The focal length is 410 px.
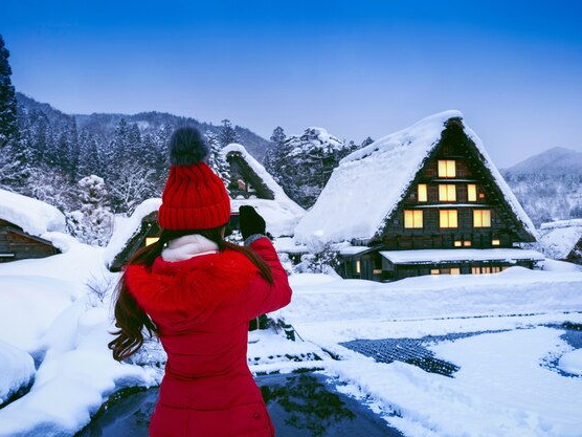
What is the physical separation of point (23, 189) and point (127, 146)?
2073 centimetres

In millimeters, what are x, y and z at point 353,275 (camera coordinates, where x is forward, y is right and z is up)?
(21695, 3259, -2959)

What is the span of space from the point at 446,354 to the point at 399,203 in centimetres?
1089

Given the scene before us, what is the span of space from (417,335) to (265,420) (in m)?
10.3

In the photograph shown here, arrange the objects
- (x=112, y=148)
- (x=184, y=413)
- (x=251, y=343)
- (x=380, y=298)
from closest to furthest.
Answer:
(x=184, y=413), (x=251, y=343), (x=380, y=298), (x=112, y=148)

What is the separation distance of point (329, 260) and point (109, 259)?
10.4 metres

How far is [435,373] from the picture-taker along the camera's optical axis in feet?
23.7

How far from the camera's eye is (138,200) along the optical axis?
42.3 meters

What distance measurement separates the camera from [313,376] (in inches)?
289

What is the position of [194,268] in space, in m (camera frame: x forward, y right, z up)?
(1.70, -0.40, -0.21)

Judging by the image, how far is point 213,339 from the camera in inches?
66.1

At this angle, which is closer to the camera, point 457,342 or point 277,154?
point 457,342

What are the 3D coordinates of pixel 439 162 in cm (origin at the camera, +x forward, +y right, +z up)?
(2113, 754, 282)

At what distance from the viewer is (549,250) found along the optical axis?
39968 mm

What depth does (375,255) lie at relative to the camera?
20.2 metres

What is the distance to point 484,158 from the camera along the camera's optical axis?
66.9ft

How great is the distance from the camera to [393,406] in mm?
5613

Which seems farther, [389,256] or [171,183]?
[389,256]

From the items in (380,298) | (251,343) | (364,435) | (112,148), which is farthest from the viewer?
(112,148)

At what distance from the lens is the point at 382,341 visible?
10599 mm

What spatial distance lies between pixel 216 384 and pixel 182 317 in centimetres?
32

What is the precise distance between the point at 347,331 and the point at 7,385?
8680 mm
